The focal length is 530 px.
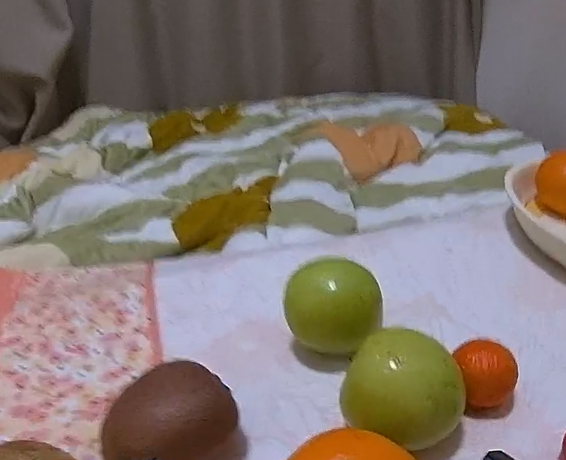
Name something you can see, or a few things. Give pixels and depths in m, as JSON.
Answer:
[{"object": "kiwi", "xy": [169, 418], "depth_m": 0.204}]

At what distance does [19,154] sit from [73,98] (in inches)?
14.02

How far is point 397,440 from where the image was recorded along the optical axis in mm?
201

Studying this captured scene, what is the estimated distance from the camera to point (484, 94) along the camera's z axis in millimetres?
1448

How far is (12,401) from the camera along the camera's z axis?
260mm

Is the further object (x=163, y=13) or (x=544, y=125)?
(x=163, y=13)

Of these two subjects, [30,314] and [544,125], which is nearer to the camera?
[30,314]

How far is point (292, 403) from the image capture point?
0.821 feet

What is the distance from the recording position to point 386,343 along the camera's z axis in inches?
8.50

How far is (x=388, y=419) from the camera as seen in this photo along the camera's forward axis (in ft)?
0.653

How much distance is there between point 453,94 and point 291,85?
48.7cm

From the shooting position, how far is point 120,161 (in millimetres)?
1050

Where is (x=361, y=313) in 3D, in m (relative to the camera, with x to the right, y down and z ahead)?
(0.039, 0.042, 0.261)

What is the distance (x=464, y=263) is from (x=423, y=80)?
54.20 inches

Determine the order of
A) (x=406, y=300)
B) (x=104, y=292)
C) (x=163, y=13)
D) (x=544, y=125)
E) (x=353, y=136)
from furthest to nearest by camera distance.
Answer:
1. (x=163, y=13)
2. (x=544, y=125)
3. (x=353, y=136)
4. (x=104, y=292)
5. (x=406, y=300)

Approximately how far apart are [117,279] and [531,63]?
4.055 ft

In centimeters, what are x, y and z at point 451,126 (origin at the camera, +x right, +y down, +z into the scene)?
(37.2, -24.5, 114.1)

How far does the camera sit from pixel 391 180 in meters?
0.938
